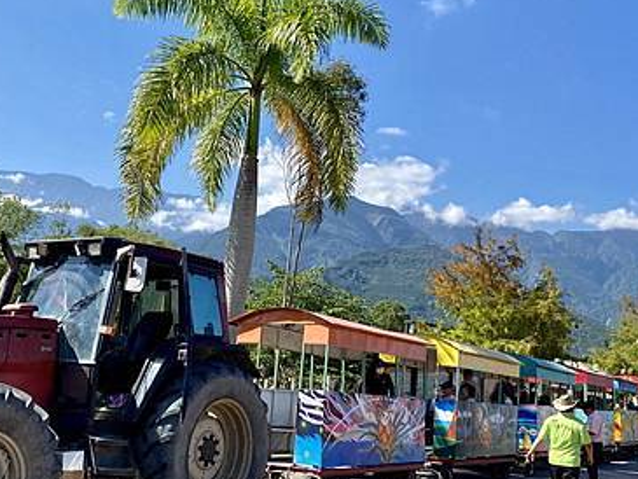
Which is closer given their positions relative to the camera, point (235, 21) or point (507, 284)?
point (235, 21)

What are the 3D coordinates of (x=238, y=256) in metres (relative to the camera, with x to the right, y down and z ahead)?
(-1.32, 0.27, 14.45)

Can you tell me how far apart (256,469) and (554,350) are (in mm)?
24855

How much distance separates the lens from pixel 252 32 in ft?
48.7

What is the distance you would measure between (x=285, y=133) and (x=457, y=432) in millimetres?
6210

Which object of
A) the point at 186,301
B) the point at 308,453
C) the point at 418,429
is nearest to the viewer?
the point at 186,301

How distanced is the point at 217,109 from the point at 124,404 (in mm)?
8613

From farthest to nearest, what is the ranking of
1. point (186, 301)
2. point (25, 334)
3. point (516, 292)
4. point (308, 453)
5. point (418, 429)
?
point (516, 292), point (418, 429), point (308, 453), point (186, 301), point (25, 334)

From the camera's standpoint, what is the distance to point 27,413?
6168 mm

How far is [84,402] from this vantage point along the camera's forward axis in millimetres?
7494

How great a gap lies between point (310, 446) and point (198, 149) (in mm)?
6241

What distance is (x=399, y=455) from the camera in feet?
45.6

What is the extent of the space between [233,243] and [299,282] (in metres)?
34.3

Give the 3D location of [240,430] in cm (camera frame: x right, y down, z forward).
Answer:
(-81, 197, 904)

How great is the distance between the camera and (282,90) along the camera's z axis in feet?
50.1

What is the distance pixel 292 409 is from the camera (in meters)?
12.7

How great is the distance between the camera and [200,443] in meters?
8.59

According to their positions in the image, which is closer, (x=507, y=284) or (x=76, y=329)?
(x=76, y=329)

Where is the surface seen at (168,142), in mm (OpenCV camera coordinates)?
(-2583, -1666, 15055)

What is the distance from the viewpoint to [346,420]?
41.0 feet

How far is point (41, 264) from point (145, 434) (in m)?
2.04

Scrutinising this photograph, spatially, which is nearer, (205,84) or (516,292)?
(205,84)

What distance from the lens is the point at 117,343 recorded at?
7920 millimetres
